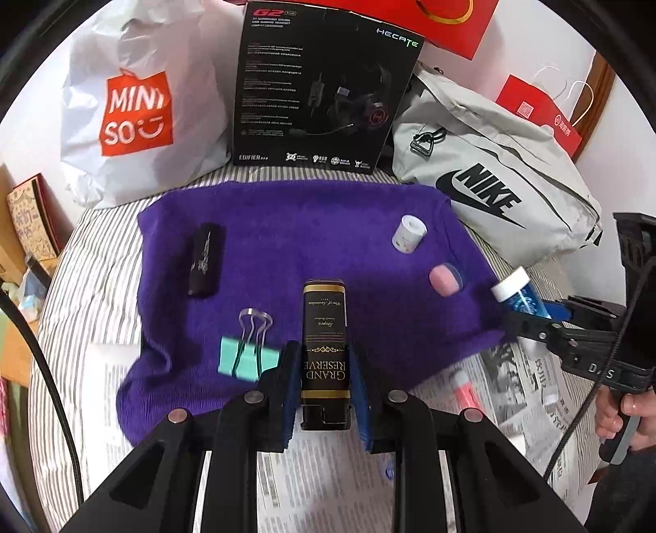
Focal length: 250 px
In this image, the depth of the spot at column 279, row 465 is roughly 13.8cm.
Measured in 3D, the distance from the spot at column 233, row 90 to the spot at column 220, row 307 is 25.2cm.
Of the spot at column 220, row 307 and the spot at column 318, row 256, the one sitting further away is the spot at column 318, row 256.
